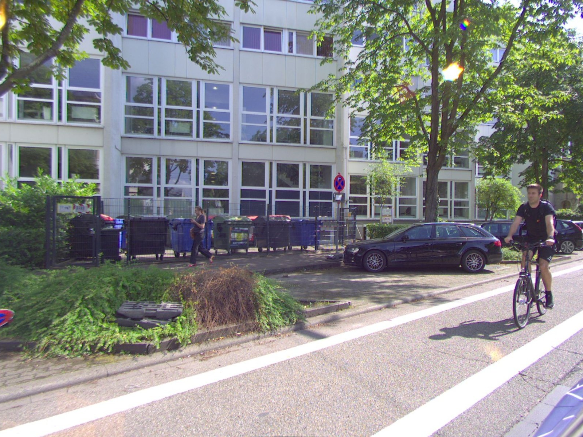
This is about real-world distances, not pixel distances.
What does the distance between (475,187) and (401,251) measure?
25428 millimetres

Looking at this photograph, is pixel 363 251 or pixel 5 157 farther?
pixel 5 157

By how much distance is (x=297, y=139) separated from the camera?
19.3 m

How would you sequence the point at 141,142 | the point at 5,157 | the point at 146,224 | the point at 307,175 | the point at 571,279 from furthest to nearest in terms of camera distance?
the point at 307,175 → the point at 141,142 → the point at 5,157 → the point at 146,224 → the point at 571,279

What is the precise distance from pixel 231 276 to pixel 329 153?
11085 mm

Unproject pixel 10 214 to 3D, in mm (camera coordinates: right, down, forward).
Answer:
(-7572, -101, 9684)

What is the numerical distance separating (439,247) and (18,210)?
1161cm

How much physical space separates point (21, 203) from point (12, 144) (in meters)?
6.57

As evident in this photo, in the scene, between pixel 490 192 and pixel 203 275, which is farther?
pixel 490 192

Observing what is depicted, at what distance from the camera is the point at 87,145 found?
49.3 feet

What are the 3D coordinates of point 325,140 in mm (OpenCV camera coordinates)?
(1822, -4010, 19387)

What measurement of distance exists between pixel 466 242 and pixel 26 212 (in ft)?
40.0

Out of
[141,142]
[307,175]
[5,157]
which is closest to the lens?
[5,157]

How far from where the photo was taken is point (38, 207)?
32.8 feet

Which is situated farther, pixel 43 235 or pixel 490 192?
pixel 490 192

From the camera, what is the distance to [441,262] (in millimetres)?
10436

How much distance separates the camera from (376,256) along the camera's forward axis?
1053 cm

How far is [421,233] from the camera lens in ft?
39.9

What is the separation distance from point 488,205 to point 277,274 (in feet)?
82.8

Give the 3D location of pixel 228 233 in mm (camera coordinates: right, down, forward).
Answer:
(-2248, 535, 12978)

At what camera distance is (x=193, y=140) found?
1758 centimetres

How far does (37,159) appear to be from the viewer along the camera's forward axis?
63.5 feet

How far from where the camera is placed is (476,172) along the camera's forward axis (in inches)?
1081
